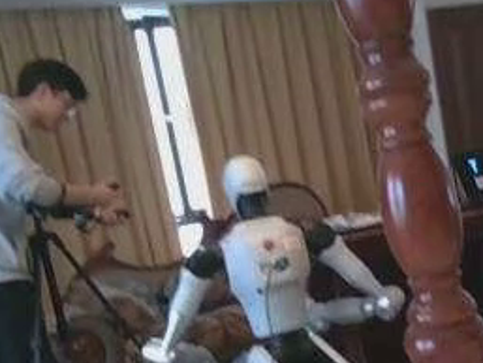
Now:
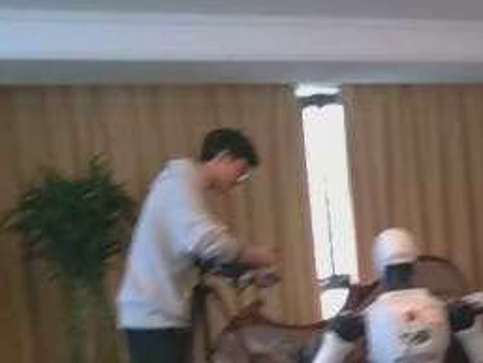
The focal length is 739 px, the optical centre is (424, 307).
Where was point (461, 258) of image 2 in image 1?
[318, 183]
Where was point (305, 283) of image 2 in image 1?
[158, 221]
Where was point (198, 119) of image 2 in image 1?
[12, 50]
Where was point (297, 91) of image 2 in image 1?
[124, 14]
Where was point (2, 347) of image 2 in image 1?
out of view
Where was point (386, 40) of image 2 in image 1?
out of view
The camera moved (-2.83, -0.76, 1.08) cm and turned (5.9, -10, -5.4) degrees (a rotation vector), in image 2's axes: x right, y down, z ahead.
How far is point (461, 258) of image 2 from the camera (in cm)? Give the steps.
Match in image 1: (318, 183)
Lens distortion: small
Corrected for the turn = (318, 183) rotated by (-5.9, 10, 5.4) degrees = (456, 258)
Parallax in x = 456 - 461 = -5 px, too small to triangulate
Depth ≈ 517.8 cm
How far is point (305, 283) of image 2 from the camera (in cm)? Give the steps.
Match in image 1: (158, 221)
Lens distortion: small
Corrected for the turn = (158, 221) rotated by (-5.9, 10, 5.4) degrees = (303, 282)
Parallax in x = 303 - 305 = -2 px, too small to triangulate
Depth ≈ 488.6 cm
